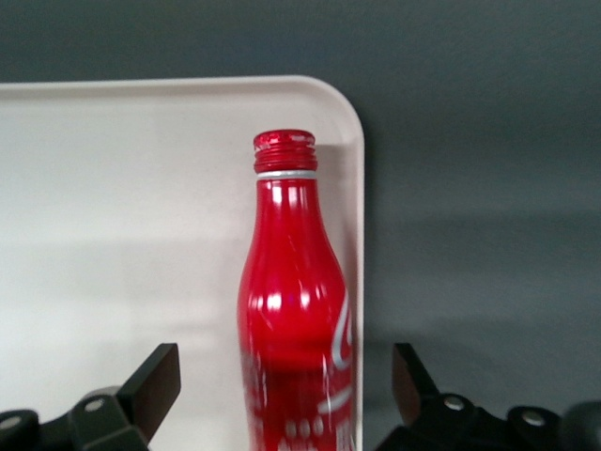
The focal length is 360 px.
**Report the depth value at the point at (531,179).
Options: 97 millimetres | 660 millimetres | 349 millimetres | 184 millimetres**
184 millimetres

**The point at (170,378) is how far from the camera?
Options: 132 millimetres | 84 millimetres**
132 millimetres

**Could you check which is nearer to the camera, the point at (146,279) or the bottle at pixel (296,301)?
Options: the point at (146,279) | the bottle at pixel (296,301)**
the bottle at pixel (296,301)

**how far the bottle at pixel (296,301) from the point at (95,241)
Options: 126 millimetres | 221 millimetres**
126 millimetres

